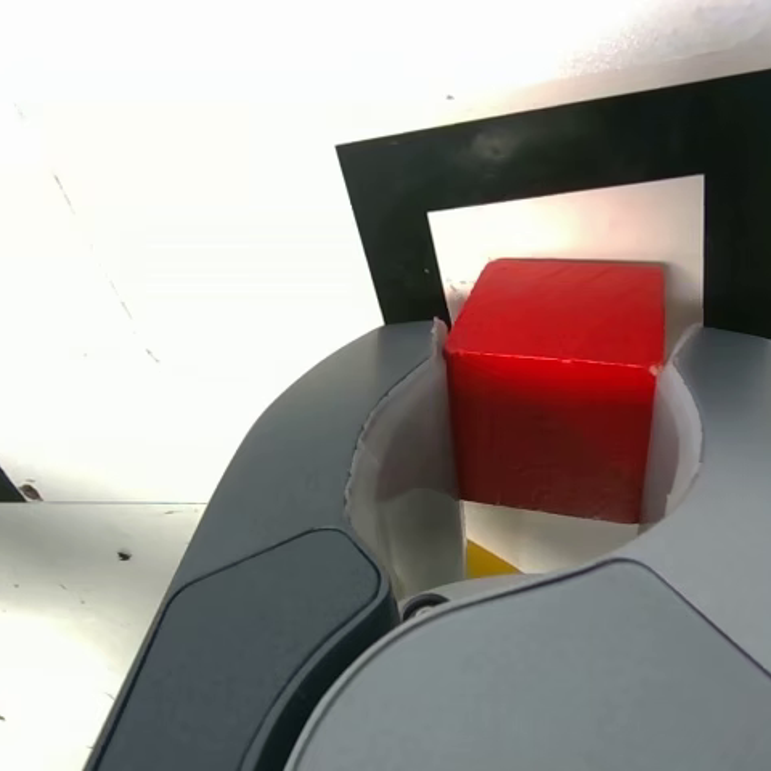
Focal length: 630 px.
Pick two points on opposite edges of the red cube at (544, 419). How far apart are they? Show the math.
Physical size: about 5.6 cm
Opposite edges: (532, 509), (567, 261)
Size in the image = sqrt((567 - 532)^2 + (509 - 261)^2) = 250 px
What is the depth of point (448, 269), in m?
0.154
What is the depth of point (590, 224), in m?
0.141
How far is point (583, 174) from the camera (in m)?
0.136
